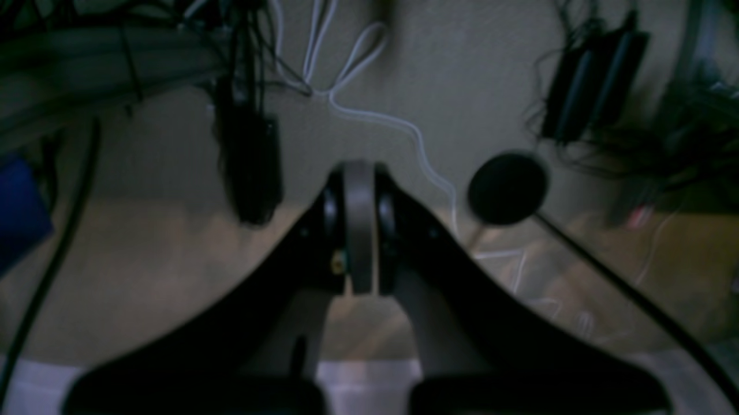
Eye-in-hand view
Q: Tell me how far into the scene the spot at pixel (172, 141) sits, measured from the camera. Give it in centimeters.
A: Approximately 29.3 centimeters.
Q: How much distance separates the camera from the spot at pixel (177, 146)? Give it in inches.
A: I'd estimate 11.6 inches.
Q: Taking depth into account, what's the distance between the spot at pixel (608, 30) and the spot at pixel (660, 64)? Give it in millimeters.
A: It's about 69 millimeters.
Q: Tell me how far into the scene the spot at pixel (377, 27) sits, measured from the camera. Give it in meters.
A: 0.273 meters.
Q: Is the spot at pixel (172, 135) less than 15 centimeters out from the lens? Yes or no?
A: No.
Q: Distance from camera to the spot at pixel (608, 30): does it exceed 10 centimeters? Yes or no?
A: Yes.
